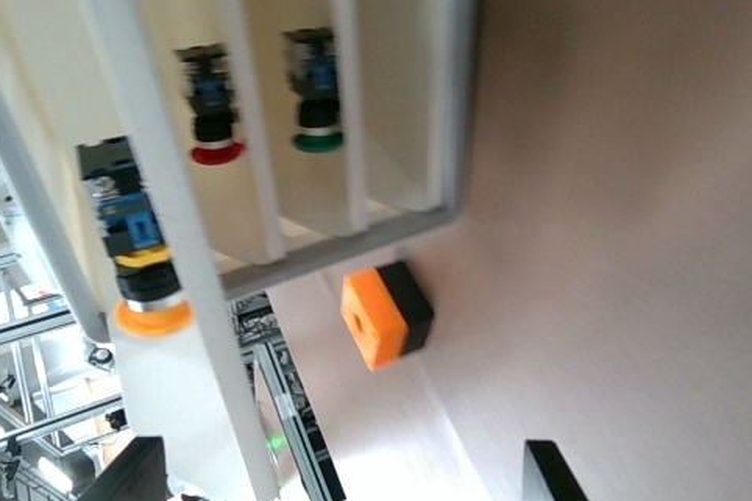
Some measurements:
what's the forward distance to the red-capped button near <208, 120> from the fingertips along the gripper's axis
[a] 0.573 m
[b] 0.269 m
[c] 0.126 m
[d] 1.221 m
[b] 0.269 m
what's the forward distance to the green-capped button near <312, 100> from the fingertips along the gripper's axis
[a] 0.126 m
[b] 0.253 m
[b] 0.253 m
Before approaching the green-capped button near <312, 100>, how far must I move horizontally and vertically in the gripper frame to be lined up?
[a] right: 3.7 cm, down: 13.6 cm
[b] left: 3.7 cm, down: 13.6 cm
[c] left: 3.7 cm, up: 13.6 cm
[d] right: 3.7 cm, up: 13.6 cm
[c] left: 3.7 cm, up: 13.6 cm
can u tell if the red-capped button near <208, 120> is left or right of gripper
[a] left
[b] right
[a] left
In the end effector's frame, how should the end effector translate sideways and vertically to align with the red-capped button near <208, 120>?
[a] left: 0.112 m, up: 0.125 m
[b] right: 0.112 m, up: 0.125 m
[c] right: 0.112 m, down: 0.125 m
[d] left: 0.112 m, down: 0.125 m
[a] left: 0.112 m, up: 0.125 m
